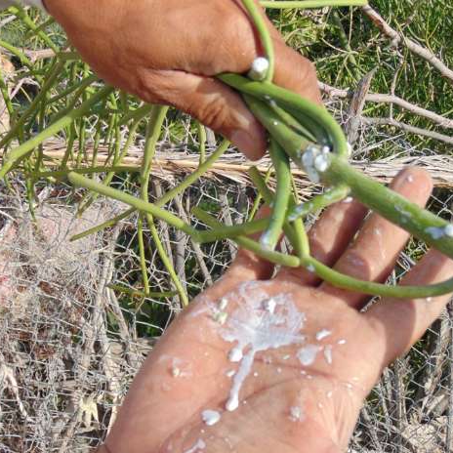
Please verify whether the lens is less than 0.2 m from the green plant stem located at (144, 185).
[A] No
[B] Yes
[A]
Distance to the dry wooden stick located at (422, 53) exceeds distance to the surface at (373, 347) by how much?
[A] 0.358 m
[B] 0.038 m
[C] 0.080 m
[D] 0.169 m
[A]
How far is the surface at (267, 66) from where the picture was taken?
[A] 0.435 m
[B] 0.228 m
[A]
